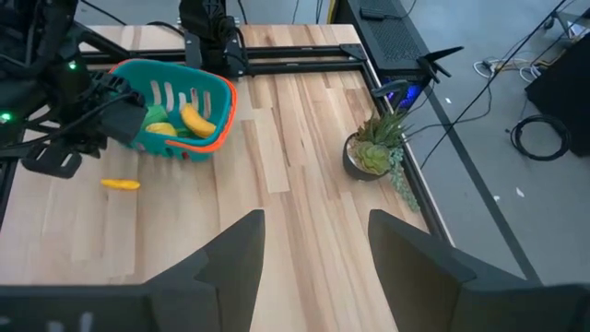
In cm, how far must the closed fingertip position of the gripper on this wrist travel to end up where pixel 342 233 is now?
46.3

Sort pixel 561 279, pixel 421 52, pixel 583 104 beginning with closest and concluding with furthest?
pixel 421 52 < pixel 561 279 < pixel 583 104

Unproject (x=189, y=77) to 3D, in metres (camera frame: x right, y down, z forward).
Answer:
(-0.192, -0.168, 0.553)

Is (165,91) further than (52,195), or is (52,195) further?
(165,91)

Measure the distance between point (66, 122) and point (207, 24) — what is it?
0.982 ft

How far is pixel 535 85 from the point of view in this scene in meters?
2.195

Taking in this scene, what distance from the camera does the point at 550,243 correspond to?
166.1cm

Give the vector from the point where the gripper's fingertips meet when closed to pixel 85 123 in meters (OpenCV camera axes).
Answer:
(-0.275, -0.077, 0.269)

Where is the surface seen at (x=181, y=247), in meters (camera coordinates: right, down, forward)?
(-0.185, 0.130, 0.495)

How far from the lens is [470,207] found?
5.557 ft

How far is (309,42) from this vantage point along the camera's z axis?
0.793m

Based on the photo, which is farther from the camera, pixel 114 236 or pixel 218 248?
pixel 114 236

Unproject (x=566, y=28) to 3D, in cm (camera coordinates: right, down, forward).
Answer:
(226.8, -116.7, 246.8)

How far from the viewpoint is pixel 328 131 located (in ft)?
2.185

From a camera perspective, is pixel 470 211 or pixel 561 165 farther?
pixel 561 165

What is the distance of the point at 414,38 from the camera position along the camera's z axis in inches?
46.29

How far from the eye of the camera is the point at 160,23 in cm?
74.2

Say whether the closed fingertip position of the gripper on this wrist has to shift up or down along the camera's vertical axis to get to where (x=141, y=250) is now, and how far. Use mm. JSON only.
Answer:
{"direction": "down", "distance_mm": 113}

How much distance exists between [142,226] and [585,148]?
2662 mm

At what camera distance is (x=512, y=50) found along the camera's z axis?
2.550 metres

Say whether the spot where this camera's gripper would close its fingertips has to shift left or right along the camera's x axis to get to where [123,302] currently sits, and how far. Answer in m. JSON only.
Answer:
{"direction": "left", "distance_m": 0.030}

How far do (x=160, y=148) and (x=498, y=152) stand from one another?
2109 mm

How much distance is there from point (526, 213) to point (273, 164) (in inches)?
71.97

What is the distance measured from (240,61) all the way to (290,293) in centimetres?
50.3

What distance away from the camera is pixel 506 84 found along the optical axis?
90.95 inches

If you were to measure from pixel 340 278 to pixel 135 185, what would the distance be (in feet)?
1.288

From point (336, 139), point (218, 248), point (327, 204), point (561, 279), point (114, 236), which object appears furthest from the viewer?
point (561, 279)
